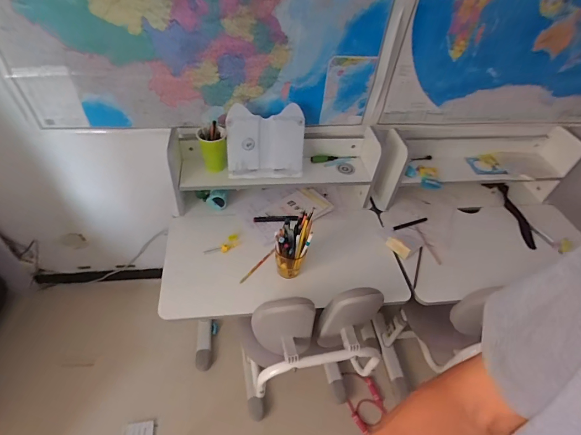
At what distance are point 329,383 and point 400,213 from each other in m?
0.73

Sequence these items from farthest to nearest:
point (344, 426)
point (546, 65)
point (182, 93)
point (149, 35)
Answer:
point (344, 426)
point (546, 65)
point (182, 93)
point (149, 35)

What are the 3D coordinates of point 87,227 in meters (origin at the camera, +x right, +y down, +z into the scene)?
(-0.832, 0.042, 1.345)

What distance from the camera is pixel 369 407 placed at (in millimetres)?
1323

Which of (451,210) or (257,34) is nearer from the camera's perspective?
(257,34)

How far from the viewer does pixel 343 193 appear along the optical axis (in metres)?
1.20

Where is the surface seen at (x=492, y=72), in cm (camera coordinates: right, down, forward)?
(65.2, -47.1, 111.5)

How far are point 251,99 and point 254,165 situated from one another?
0.20m

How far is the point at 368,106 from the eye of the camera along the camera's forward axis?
1.17 m

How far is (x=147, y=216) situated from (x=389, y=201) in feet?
3.05

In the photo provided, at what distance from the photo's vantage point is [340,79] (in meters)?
1.06

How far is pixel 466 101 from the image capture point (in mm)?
1182

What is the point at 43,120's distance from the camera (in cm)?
96.7

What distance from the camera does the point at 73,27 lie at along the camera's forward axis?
77.4 centimetres

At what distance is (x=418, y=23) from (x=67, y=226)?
146.2cm

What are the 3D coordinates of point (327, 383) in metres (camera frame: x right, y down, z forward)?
(0.144, 0.660, 1.339)

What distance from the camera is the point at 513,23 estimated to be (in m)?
1.06

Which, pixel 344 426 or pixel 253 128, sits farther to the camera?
pixel 344 426

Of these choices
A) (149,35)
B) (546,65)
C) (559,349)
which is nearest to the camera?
(559,349)

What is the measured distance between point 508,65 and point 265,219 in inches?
36.27

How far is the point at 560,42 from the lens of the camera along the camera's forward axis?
1046 mm

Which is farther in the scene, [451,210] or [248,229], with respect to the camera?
[451,210]

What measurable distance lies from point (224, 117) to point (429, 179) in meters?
0.71
